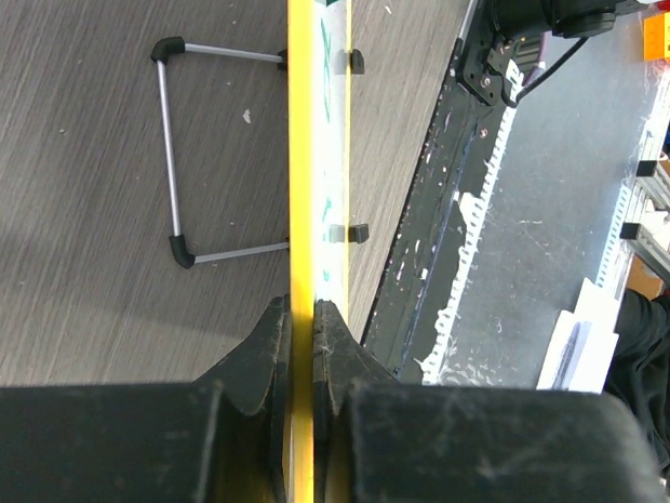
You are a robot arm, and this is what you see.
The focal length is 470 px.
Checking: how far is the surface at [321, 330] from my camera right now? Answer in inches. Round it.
4 in.
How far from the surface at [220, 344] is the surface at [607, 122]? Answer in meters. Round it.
0.69 m.
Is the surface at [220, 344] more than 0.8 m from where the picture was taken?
No.
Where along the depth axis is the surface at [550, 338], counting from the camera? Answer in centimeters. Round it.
70 cm.
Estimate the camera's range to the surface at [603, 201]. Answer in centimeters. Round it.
76 cm.
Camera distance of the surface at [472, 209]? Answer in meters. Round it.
0.55 m.
